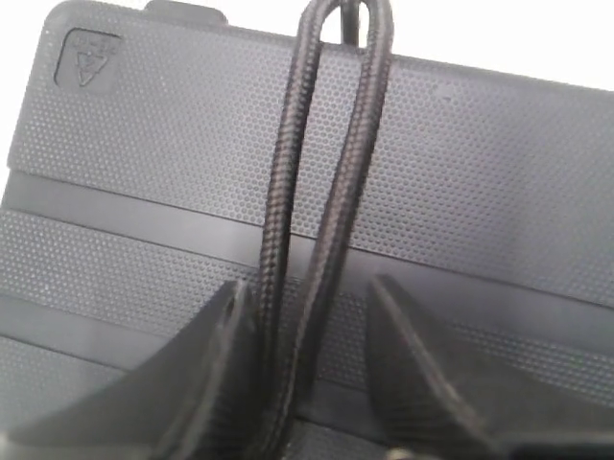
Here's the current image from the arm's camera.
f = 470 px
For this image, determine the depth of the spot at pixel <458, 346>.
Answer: 3.2 inches
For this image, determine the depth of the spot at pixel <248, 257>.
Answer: 5.5 inches
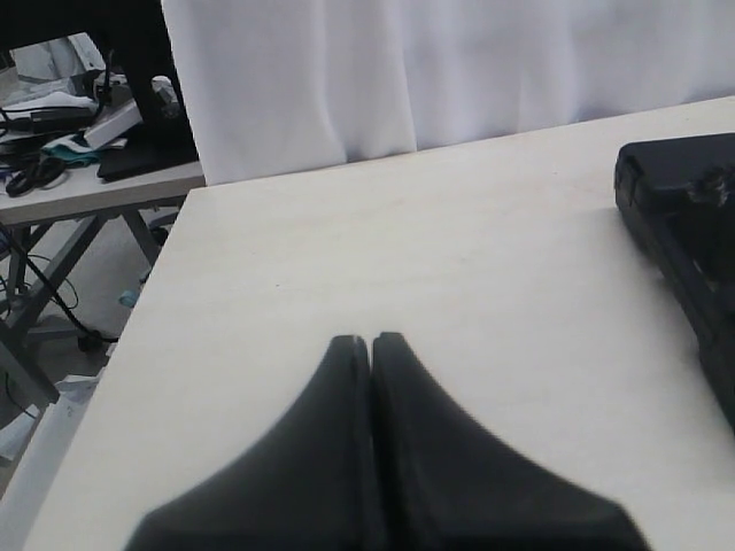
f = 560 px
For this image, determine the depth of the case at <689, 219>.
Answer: 15.3 inches
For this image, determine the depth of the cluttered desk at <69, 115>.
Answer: 38.4 inches
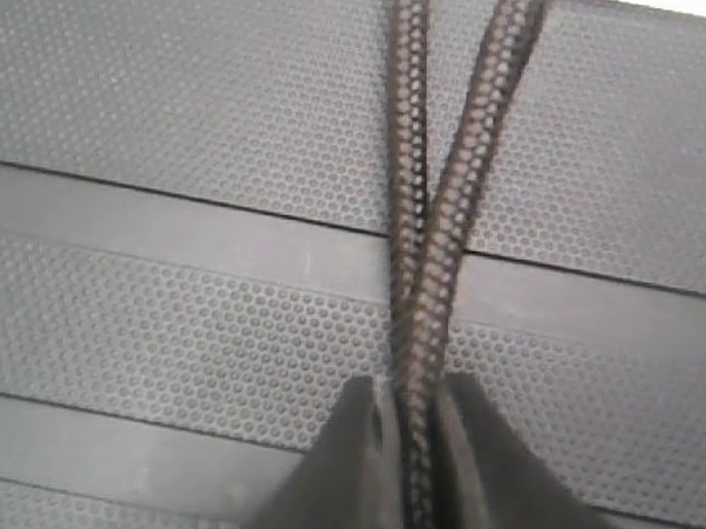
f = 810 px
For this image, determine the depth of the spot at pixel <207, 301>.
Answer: 5.4 inches
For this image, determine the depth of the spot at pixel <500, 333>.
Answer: 5.3 inches
